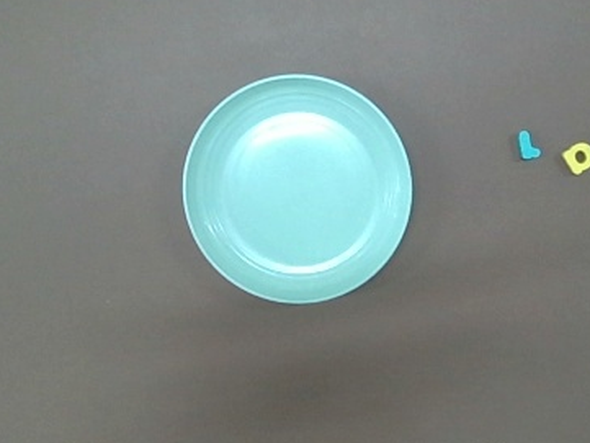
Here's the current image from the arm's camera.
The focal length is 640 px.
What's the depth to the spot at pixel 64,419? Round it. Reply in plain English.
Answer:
The spot at pixel 64,419 appears at a camera distance of 61 centimeters.
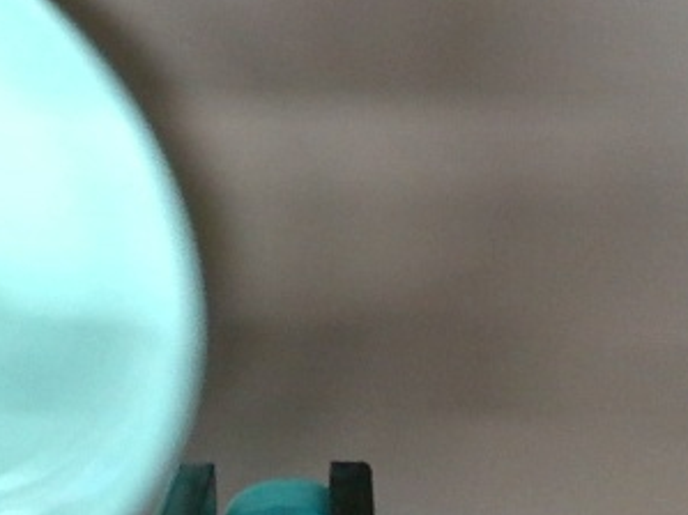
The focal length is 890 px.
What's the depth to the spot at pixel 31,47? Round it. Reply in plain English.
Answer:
The spot at pixel 31,47 appears at a camera distance of 20 centimeters.
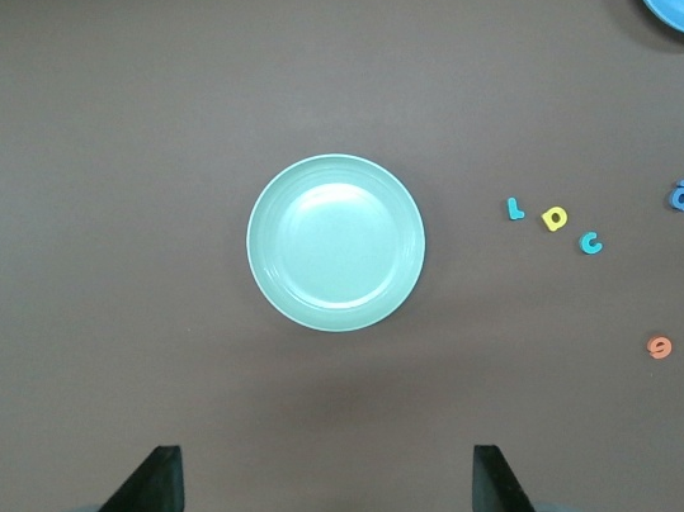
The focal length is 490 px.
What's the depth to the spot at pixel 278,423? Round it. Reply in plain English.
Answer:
The spot at pixel 278,423 appears at a camera distance of 59 centimeters.
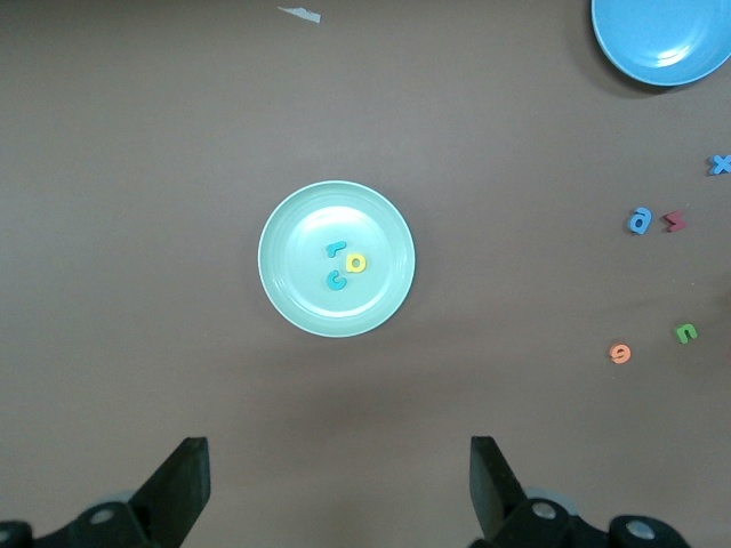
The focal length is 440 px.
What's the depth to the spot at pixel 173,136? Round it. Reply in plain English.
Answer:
The spot at pixel 173,136 appears at a camera distance of 56 centimeters.
